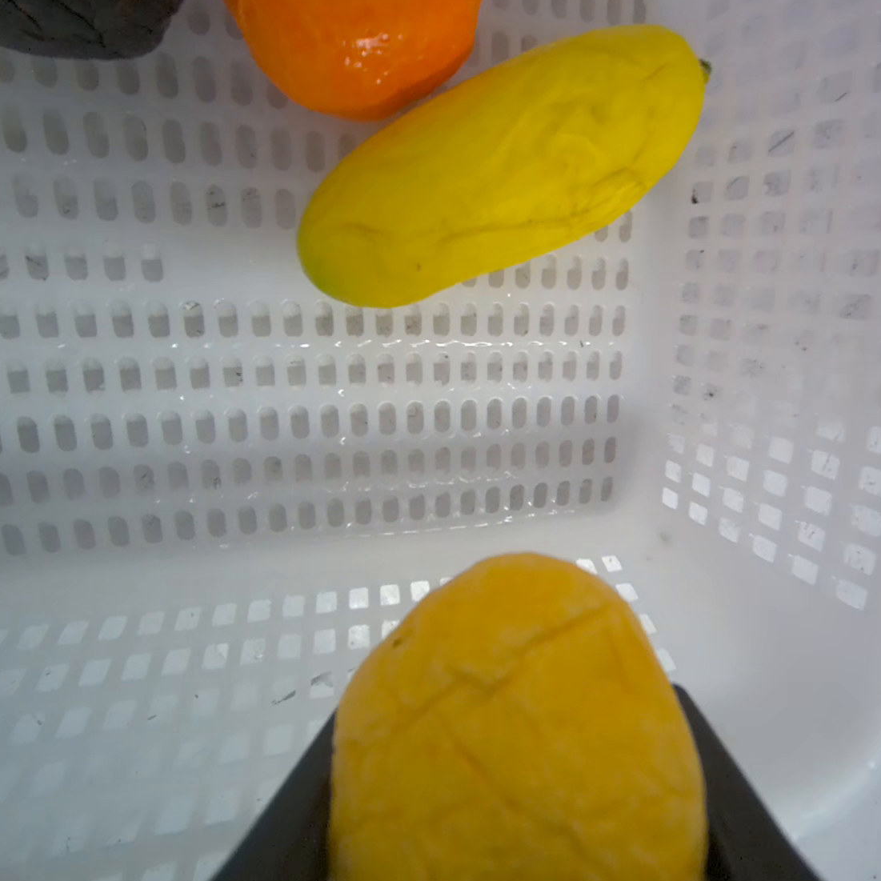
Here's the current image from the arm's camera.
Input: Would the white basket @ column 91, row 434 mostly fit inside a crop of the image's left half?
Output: Yes
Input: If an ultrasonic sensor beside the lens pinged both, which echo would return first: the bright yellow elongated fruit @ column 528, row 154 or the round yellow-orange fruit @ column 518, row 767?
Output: The round yellow-orange fruit
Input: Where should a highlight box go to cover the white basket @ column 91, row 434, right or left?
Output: Left
